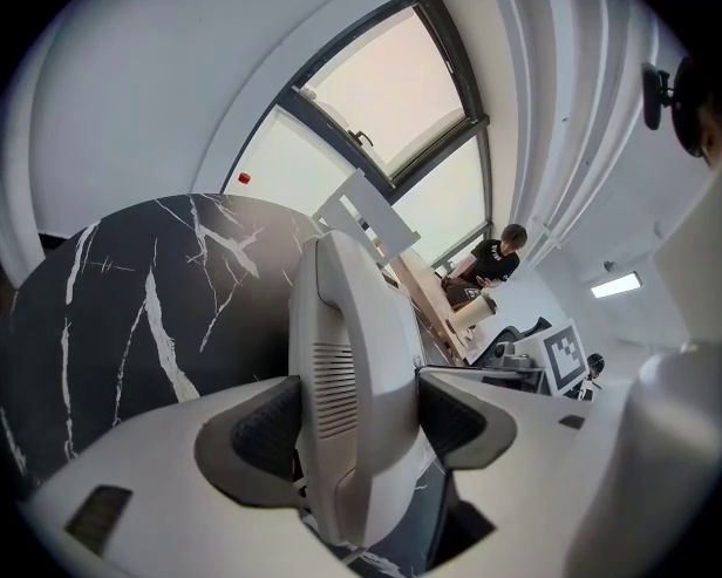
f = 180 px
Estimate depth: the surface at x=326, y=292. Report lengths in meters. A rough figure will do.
The surface at x=326, y=292 sits about 0.11 m away.
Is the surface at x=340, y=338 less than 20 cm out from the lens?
yes
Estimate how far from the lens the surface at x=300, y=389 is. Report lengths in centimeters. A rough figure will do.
I'd estimate 10 cm.
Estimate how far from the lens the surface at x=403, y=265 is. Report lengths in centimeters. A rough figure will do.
I'd estimate 67 cm.
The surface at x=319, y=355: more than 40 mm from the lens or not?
yes
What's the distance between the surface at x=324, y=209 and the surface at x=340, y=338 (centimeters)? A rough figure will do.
67 cm or so.
